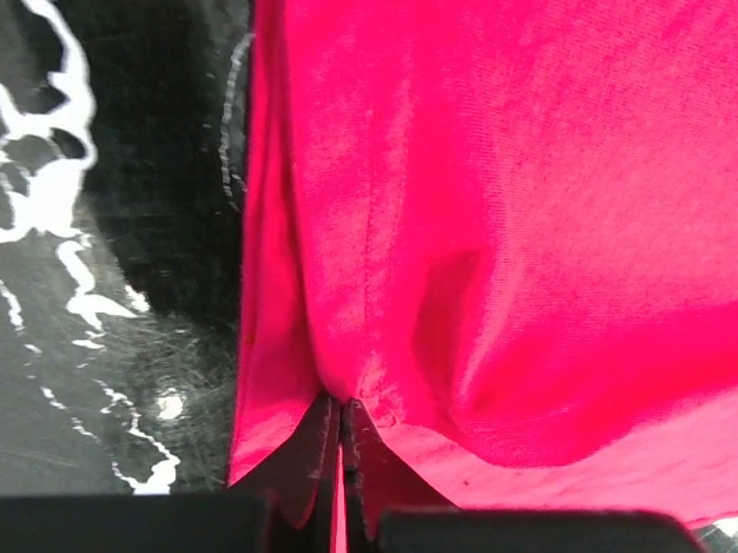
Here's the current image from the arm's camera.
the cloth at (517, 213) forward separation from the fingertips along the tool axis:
0.027 m
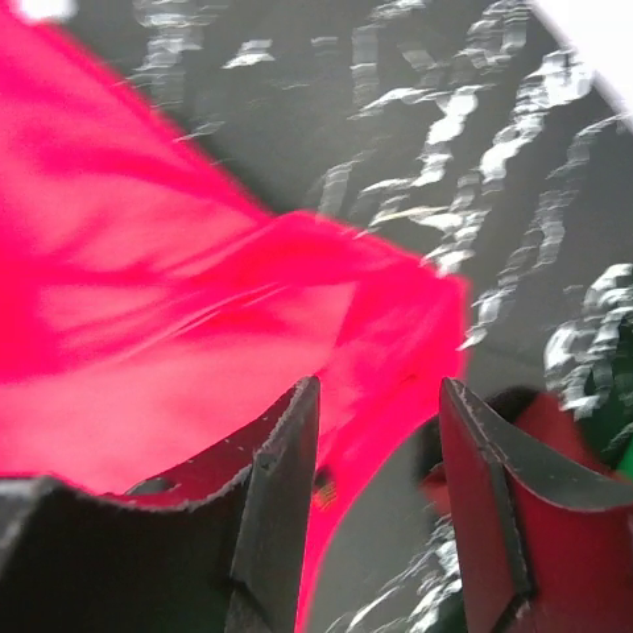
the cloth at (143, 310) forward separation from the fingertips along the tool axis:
0.063 m
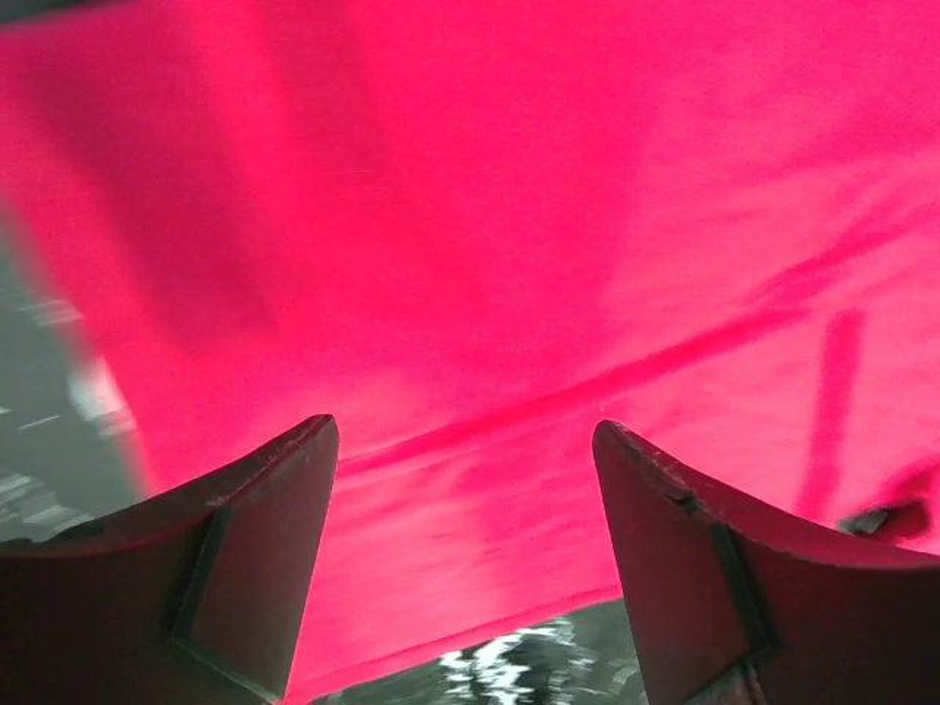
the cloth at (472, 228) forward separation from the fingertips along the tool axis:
0.059 m
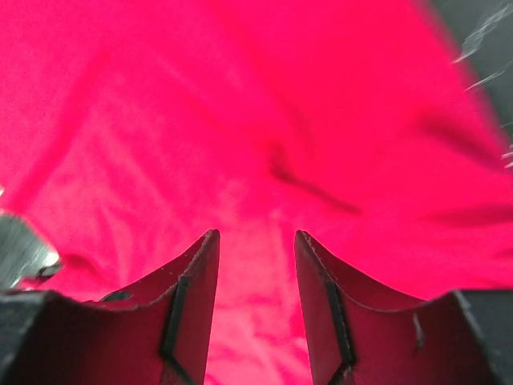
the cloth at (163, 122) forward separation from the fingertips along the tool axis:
0.085 m
